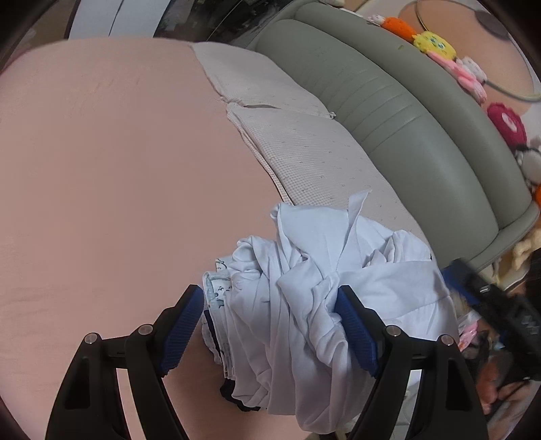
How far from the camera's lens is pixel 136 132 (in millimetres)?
302

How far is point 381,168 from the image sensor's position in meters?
0.632

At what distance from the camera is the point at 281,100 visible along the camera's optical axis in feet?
1.975

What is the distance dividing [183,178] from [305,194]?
245 mm

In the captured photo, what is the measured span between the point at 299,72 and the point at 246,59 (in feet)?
0.854

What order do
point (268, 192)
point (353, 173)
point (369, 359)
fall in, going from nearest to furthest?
1. point (369, 359)
2. point (268, 192)
3. point (353, 173)

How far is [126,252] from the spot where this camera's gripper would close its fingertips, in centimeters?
19.5

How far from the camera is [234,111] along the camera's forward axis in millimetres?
483

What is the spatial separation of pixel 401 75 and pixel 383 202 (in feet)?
1.707

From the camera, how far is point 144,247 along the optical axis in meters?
0.232

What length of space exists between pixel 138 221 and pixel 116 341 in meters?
0.218

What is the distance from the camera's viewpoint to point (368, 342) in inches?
2.71

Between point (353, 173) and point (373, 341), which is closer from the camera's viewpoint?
point (373, 341)

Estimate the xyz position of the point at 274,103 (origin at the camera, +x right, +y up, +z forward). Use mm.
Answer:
(19, 407, 574)

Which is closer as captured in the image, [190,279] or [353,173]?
[190,279]

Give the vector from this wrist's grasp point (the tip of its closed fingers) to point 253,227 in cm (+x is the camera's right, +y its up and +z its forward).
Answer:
(-2.4, 4.0, 20.9)

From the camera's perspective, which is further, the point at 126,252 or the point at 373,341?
the point at 126,252

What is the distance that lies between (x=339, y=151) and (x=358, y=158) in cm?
8.1

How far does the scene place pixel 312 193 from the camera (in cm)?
43.4

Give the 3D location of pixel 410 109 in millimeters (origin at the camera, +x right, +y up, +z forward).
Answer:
(500, 426, 507)

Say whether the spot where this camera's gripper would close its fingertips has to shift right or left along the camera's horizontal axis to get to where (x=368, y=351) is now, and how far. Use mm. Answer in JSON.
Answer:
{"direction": "right", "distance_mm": 41}

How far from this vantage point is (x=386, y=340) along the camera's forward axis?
0.065 m

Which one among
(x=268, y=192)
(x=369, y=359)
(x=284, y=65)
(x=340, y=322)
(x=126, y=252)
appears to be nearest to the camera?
(x=369, y=359)

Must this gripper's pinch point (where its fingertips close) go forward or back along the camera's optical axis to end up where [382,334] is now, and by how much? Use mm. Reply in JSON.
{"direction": "back", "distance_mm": 61}

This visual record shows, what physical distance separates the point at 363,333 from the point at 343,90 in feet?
2.908

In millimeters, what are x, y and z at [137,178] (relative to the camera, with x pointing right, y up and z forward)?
(-202, 80, 268)

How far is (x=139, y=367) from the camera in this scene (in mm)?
50
